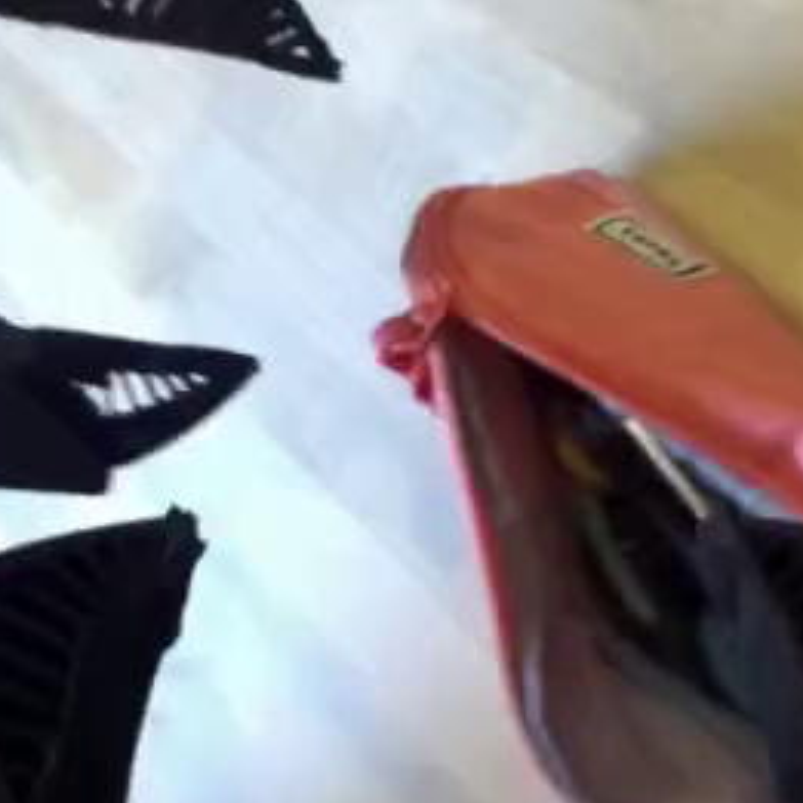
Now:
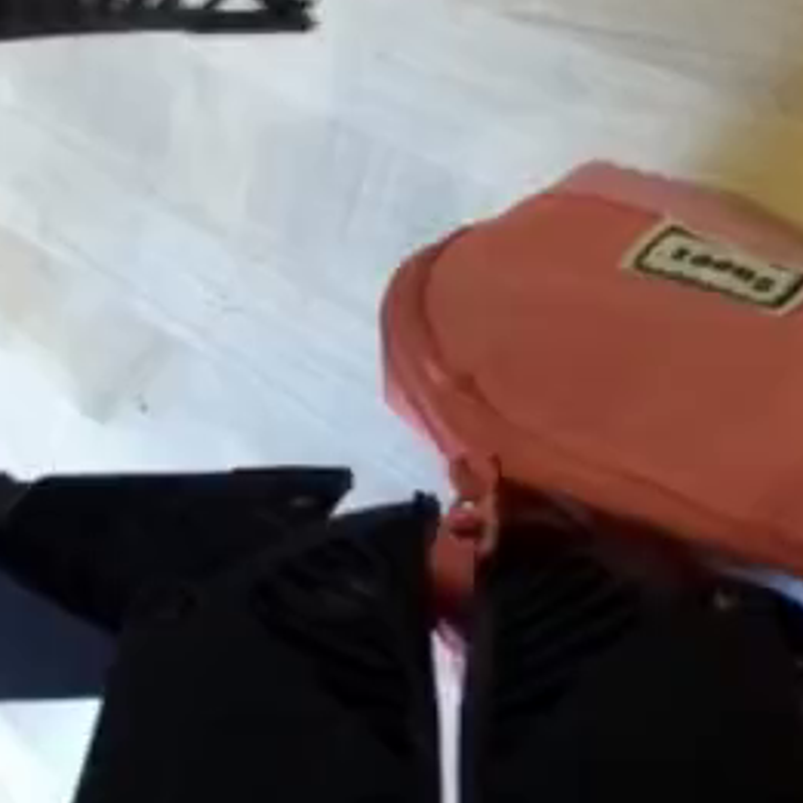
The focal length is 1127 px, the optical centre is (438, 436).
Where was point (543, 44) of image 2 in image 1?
[547, 77]
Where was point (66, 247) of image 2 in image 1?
[139, 152]
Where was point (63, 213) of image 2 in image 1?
[142, 124]
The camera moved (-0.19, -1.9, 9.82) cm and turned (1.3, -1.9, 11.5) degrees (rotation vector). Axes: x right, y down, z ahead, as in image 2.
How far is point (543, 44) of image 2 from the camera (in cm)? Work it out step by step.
Match in image 1: (547, 77)
Lens distortion: small
With the camera's turn undone = (547, 77) rotated by (-1.3, 1.9, -11.5) degrees = (513, 86)
Shift in y = 86 - 44 = 42 px
Pixels from centre = 86 - 436 = -350 px
Depth = (focal length · move down - pixels from centre · move ahead) / shift = (1127 · (-1.9) - (-350) · 9.82) / 42 = (-2141.3 - (-3437)) / 42 = 1295.7 / 42 = 30.9 cm
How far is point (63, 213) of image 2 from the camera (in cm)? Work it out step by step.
Match in image 1: (142, 124)
Lens distortion: small
With the camera's turn undone = (142, 124) rotated by (-1.3, 1.9, -11.5) degrees = (130, 214)
Shift in x = 130 - 63 = 67 px
Pixels from centre = 130 - 438 = -308 px
Depth = (focal length · move right - pixels from centre · move ahead) / shift = (1127 · (-0.19) - (-308) · 9.82) / 67 = (-214.13 - (-3024.56)) / 67 = 2810.43 / 67 = 41.9 cm
